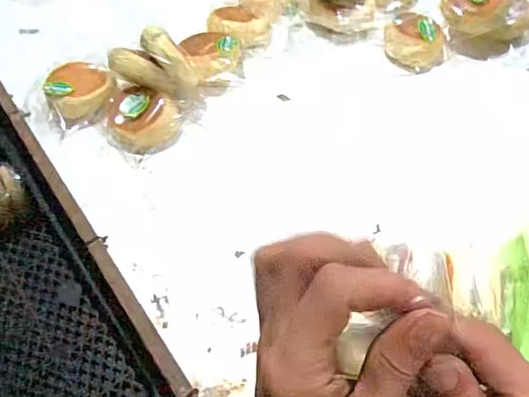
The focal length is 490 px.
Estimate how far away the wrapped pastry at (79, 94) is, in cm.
64.4
